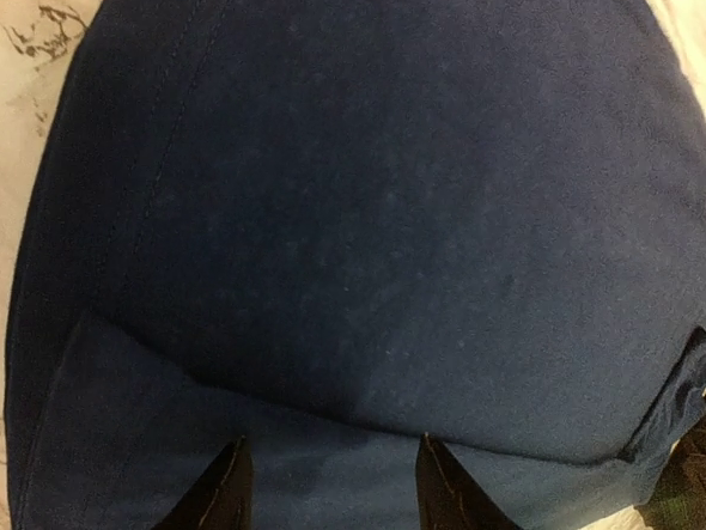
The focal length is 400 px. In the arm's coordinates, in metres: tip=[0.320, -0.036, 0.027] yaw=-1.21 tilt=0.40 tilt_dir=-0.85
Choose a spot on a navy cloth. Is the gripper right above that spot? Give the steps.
Navy cloth: at (361, 203)
Spot straight below the gripper: (305, 407)
Gap right in the image ~ 0.018 m
Gap up in the image ~ 0.059 m
Image right, in the arm's axes = (cos(yaw), sin(yaw)) = (cos(-1.21), sin(-1.21)) = (0.353, -0.936)
Image up, in the arm's axes = (-sin(yaw), cos(yaw)) = (0.936, 0.353)
Move = gap right * image right + gap up * image up = 0.018 * (0.353, -0.936) + 0.059 * (0.936, 0.353) = (0.062, 0.004) m
New position = tip + move = (0.320, -0.036) + (0.062, 0.004) = (0.382, -0.032) m
Distance to move = sqrt(0.062**2 + 0.004**2) = 0.062 m
Lined up (within 0.02 m)? 0.062 >= 0.02, so no
